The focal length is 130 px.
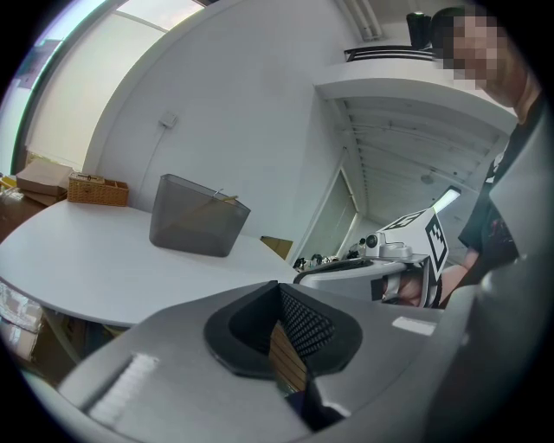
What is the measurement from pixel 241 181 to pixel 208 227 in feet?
2.072

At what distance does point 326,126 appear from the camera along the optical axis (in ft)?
4.644

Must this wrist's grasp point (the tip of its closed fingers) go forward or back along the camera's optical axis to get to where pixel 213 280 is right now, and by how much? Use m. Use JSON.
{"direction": "forward", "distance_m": 0.282}

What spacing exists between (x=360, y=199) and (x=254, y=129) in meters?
3.762

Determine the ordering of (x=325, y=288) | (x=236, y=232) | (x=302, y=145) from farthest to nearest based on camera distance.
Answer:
(x=302, y=145)
(x=236, y=232)
(x=325, y=288)

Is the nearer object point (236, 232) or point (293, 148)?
point (236, 232)

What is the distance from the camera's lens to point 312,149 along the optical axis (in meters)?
1.416

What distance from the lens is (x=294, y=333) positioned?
78 millimetres

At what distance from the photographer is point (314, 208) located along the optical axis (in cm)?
195.0

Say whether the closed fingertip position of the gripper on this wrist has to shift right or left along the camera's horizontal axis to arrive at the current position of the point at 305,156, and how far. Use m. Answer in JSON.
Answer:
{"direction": "right", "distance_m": 0.317}

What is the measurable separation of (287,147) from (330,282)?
1307 millimetres

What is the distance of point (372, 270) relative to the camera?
0.292 ft

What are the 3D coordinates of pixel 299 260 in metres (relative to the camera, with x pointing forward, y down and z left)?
(2.634, 0.860, -0.470)

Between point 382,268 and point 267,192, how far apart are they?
118.0cm

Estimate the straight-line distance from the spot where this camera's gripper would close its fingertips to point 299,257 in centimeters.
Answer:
261.7

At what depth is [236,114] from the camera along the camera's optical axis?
74.2 cm

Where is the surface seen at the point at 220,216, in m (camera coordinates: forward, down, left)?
(0.471, -0.012, 0.216)

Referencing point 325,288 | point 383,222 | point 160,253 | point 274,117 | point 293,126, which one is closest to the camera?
point 325,288

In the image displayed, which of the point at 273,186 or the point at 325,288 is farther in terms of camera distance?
the point at 273,186

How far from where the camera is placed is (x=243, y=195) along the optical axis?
1.057 metres

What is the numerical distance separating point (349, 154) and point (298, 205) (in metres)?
1.477

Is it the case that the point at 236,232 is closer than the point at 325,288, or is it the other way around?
the point at 325,288

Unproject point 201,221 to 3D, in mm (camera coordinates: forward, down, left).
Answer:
(435, 5, 276)

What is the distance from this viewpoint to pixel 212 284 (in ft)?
1.226

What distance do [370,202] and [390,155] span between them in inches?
99.10

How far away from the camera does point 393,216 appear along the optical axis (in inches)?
145.29

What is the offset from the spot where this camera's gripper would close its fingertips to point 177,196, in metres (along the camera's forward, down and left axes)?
(0.248, -0.128, 0.332)
